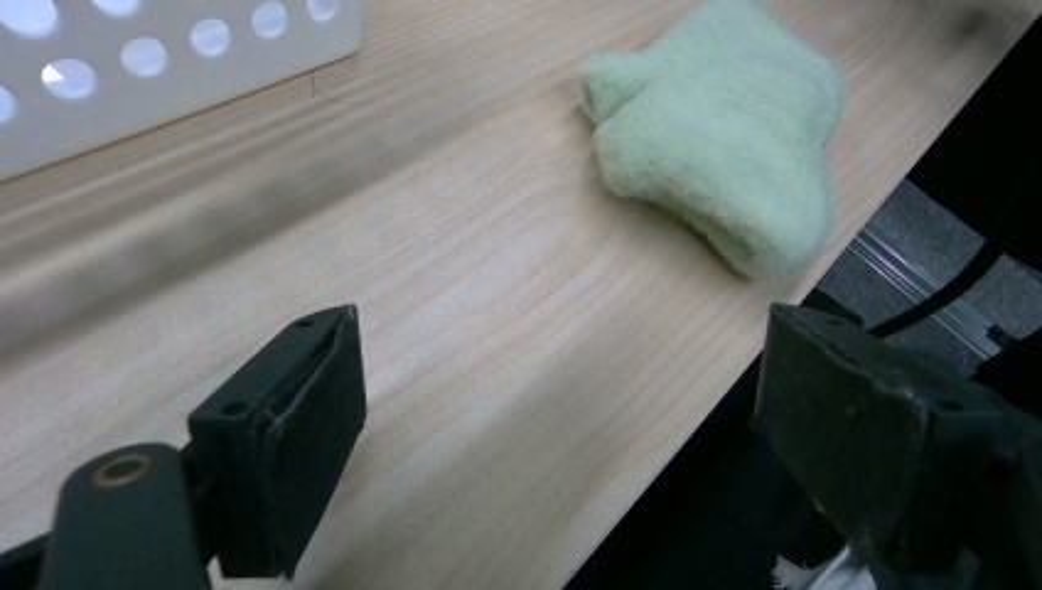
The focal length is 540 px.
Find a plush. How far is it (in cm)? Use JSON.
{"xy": [713, 104], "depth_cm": 15.2}
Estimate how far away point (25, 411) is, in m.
0.100
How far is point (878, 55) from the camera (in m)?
0.236
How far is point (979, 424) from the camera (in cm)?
6.0
